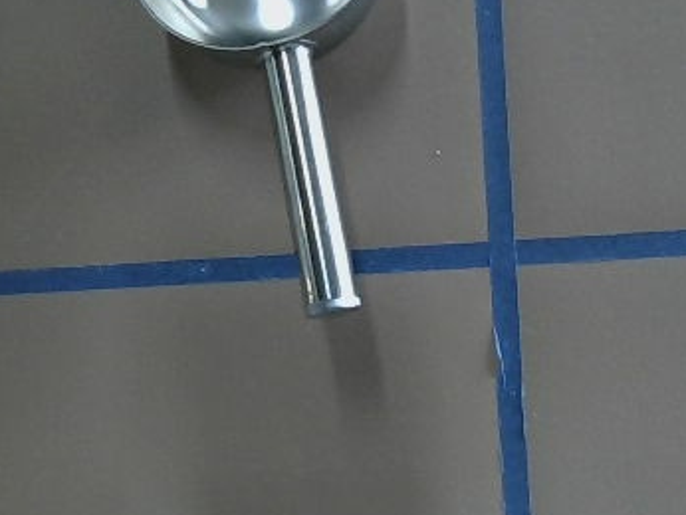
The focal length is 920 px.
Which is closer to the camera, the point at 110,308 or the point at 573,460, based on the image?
the point at 573,460

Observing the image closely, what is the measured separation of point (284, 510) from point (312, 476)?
0.017 meters

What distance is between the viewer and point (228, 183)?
1.207ft

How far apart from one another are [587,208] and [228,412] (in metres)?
0.160

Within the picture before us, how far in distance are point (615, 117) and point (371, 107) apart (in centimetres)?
9.4

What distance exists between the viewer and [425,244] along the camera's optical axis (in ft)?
1.163

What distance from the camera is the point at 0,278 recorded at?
0.383 m

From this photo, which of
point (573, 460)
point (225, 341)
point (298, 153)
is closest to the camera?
point (298, 153)

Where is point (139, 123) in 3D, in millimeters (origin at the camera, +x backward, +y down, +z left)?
(-375, -54, 82)

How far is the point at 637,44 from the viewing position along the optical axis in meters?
0.343

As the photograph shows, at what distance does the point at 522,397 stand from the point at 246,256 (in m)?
0.120

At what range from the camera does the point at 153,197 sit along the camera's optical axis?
373 millimetres

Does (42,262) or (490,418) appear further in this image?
(42,262)

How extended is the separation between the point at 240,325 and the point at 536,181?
0.422 feet

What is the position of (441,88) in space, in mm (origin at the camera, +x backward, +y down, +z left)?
(-355, -66, -38)

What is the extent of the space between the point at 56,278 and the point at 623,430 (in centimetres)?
23.1

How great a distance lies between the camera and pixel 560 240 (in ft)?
1.134

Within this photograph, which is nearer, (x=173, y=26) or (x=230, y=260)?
(x=173, y=26)

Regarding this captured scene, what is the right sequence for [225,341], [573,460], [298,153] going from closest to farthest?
[298,153]
[573,460]
[225,341]

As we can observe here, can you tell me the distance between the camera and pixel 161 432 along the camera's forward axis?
0.370 meters

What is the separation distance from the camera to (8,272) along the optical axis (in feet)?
1.254

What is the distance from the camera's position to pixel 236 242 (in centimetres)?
36.7

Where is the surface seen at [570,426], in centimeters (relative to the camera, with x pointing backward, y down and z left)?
(-34.3, 6.4, -8.6)
